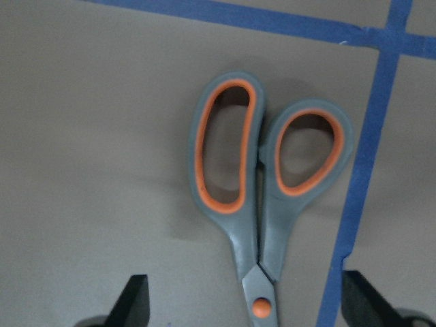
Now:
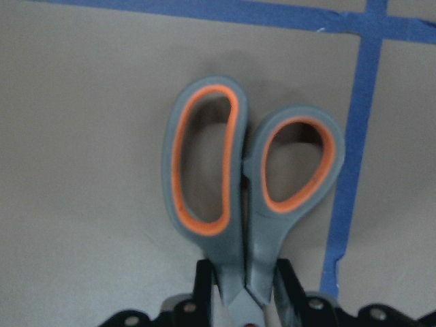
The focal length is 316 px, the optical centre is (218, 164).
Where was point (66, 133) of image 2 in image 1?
[101, 123]
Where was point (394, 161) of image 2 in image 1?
[404, 168]
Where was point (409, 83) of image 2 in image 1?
[422, 96]
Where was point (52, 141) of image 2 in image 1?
[87, 130]
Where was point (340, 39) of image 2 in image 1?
[361, 52]
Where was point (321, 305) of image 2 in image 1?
on the gripper
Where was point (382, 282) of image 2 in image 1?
[385, 281]
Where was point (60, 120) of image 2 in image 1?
[96, 111]
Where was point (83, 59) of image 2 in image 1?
[121, 56]
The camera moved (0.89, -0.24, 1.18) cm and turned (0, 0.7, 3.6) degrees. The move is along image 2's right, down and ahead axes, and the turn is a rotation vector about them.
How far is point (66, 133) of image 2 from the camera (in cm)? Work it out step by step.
Same point in image 1: (101, 123)
Lens distortion: small
With the camera's turn undone = (101, 123) rotated by (0, -0.7, -3.6) degrees = (94, 130)
Disparity in x = 94 - 66 = 28 px
Pixels from centre = 94 - 218 = -124 px
Depth = (focal length * move right - pixels from centre * move ahead) / disparity = (316 * 0.89 - (-124) * 1.18) / 28 = (281.24 - (-146.32)) / 28 = 427.56 / 28 = 15.3 cm
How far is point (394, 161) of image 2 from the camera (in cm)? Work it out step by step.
Same point in image 1: (404, 168)
Lens distortion: small
With the camera's turn undone = (404, 168) rotated by (0, -0.7, -3.6) degrees = (399, 156)
Disparity in x = 399 - 394 = 5 px, too small to triangulate
Estimated depth ~ 14.8 cm
